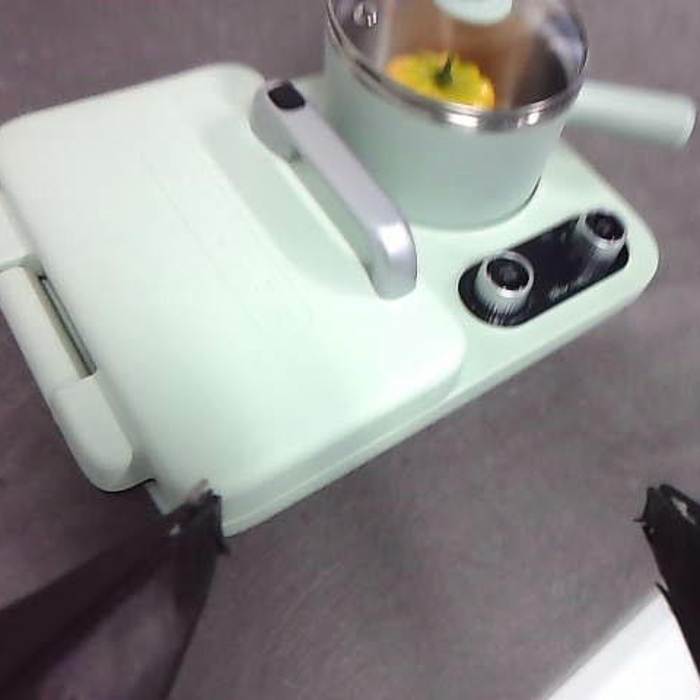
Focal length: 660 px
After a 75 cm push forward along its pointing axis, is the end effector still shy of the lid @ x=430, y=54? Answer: no
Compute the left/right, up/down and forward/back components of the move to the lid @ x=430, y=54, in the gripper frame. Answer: left 0.5 cm, then up 9.9 cm, then forward 34.3 cm
